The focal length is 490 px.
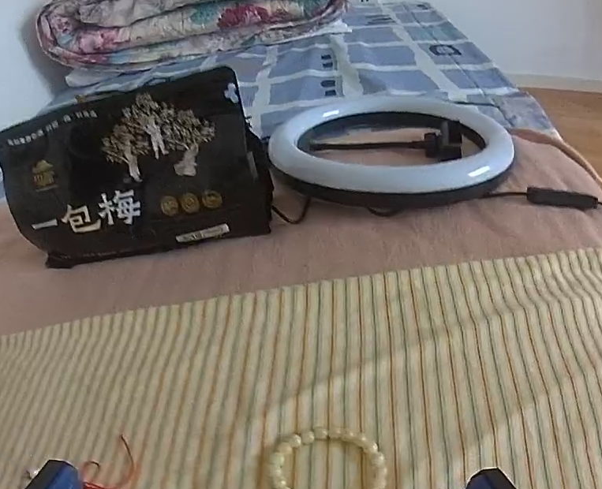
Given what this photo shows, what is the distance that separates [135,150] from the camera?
37.7cm

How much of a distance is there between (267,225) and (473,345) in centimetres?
20.5

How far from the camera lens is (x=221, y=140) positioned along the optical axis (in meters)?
0.369

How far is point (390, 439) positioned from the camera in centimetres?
24.2

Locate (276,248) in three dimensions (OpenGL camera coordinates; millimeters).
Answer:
(-20, -4, -400)

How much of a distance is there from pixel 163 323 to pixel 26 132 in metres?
0.215

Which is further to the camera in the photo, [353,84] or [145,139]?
[353,84]

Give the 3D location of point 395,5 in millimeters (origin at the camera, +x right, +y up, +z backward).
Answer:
(290, 730, -1326)

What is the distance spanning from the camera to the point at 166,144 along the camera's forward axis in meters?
0.377

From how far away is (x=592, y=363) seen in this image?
255mm

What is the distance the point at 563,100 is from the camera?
1.432 m

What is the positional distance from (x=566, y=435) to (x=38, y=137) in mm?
447

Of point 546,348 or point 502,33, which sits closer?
point 546,348

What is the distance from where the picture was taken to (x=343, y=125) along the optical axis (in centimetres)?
56.3

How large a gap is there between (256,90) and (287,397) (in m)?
0.632

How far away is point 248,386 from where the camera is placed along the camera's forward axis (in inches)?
11.16

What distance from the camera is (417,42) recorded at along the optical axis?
3.120 feet

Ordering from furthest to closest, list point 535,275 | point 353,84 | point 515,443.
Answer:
point 353,84, point 535,275, point 515,443

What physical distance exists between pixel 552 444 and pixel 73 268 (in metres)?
0.418

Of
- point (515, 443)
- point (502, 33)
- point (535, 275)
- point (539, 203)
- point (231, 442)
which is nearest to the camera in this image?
point (515, 443)

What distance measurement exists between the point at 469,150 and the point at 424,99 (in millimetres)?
127

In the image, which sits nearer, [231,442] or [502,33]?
[231,442]

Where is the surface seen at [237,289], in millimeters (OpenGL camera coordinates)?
(-48, -34, -365)
